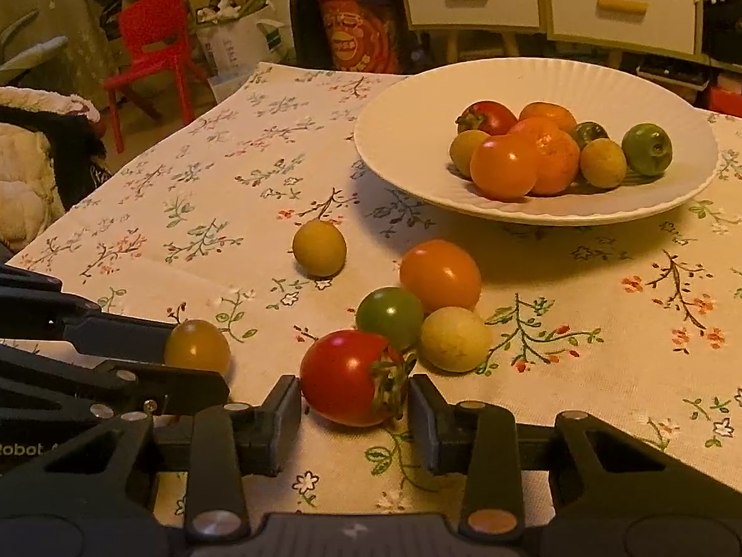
<question>The red tomato at (351, 376) or the white plate: which one is nearer the camera?</question>
<answer>the red tomato</answer>
<question>Is the yellow-brown fruit at (320, 248) or is the green tomato at (390, 317) the farther one from the camera?</question>
<answer>the yellow-brown fruit</answer>
<question>Could you tell me how far apart the red chair at (150, 45) and the orange tomato at (440, 275) really are (mm)?</question>
<answer>1770 mm</answer>
<question>What is the distance between the green tomato at (390, 317) and the flowered tablecloth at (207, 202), measured point to point (mm)?</question>
<answer>198 mm</answer>
<question>The yellow-brown fruit at (320, 248) width (mm)?</question>
<answer>27 mm</answer>
